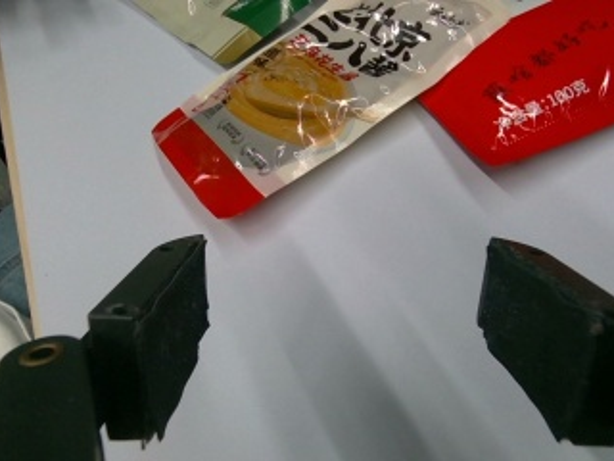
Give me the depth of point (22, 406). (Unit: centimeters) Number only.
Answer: 5.3
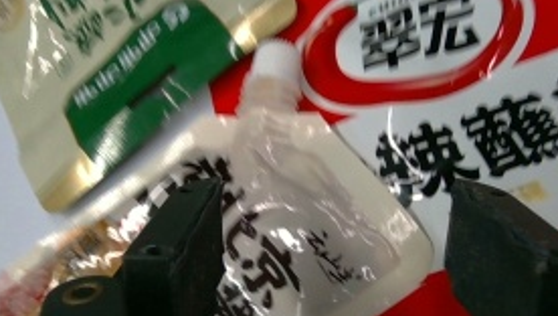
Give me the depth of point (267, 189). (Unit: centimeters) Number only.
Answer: 14.4
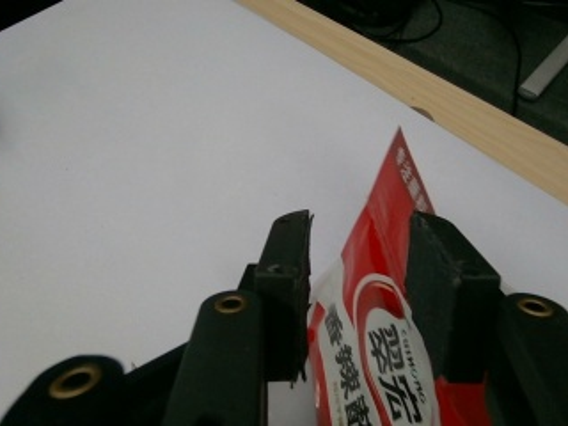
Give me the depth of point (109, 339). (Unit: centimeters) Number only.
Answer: 36.3
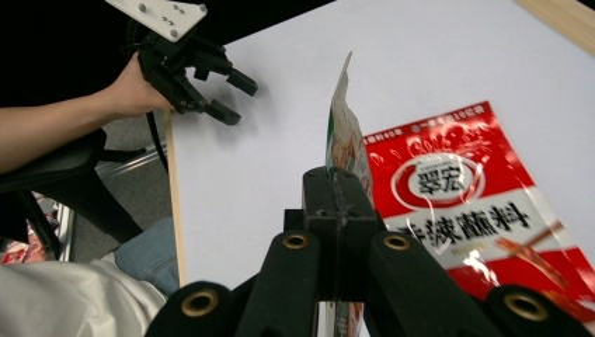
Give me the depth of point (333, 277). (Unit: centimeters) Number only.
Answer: 8.2
